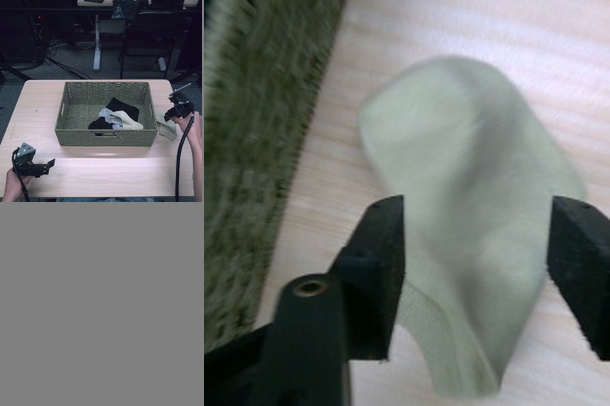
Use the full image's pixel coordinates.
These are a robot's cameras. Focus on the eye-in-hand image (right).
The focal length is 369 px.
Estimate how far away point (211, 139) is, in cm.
10.3
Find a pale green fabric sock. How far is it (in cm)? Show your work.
Location: (472, 210)
Opposite edges: (449, 56), (513, 349)
Size in pixels = √((513 - 449)² + (349 - 56)²) = 300 px
Actual size ≈ 13.0 cm
Distance = focal length · actual size / size in pixels = 369 · 13.0 / 300 = 16.0 cm
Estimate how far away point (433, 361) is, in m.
0.16
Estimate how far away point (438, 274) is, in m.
0.16
